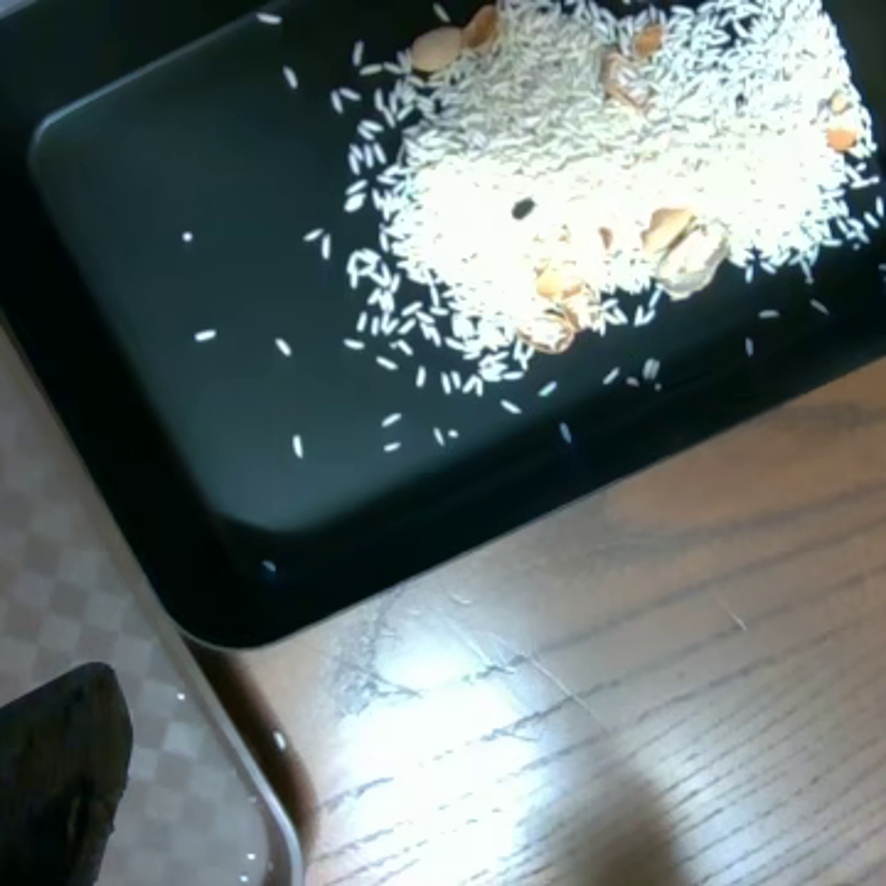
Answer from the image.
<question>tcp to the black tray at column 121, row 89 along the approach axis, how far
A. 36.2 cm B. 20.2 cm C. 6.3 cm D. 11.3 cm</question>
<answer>B</answer>
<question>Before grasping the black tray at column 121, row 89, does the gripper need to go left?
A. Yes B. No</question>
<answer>A</answer>
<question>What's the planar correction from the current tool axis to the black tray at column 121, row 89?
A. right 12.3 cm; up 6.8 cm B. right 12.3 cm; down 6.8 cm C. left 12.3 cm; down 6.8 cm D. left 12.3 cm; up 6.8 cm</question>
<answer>D</answer>
